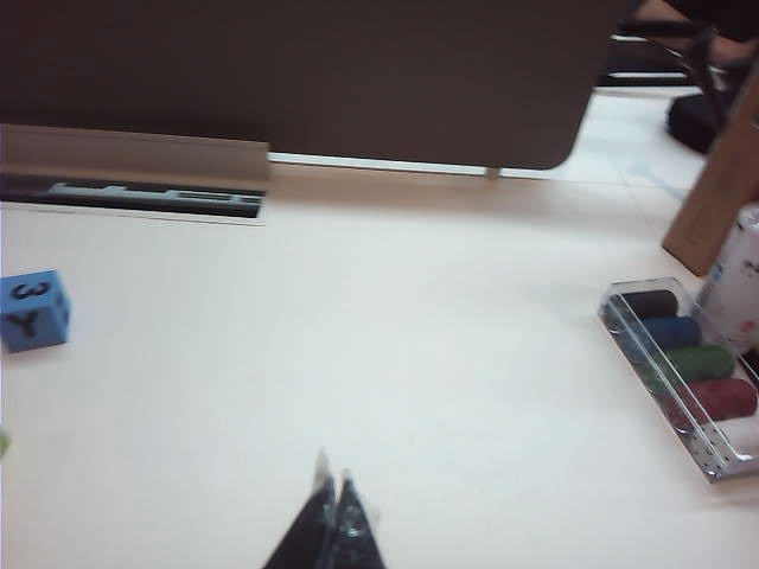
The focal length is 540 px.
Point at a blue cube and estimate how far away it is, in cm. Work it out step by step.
Position in the image: (34, 312)
Endpoints: (27, 274), (39, 348)
Span in the image = sqrt((39 - 27)^2 + (348 - 274)^2) = 75 px
Real span: about 7.0 cm
Distance from the camera = focal length * real span / span in the image = 540 * 7.0 / 75 = 50.4 cm
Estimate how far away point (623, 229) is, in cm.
72.2
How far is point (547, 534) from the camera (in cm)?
40.7
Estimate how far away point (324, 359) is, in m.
0.520
